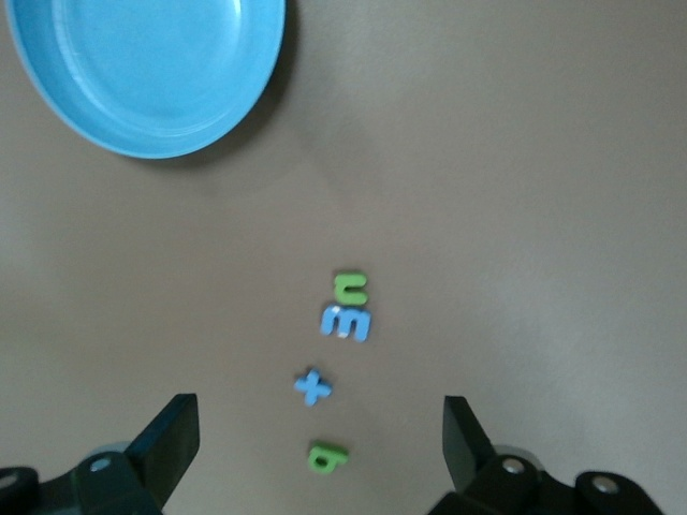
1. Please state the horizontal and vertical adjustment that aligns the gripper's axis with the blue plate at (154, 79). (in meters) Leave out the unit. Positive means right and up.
[-0.133, 0.184]
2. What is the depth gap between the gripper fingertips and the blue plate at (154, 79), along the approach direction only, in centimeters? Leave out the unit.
15.8
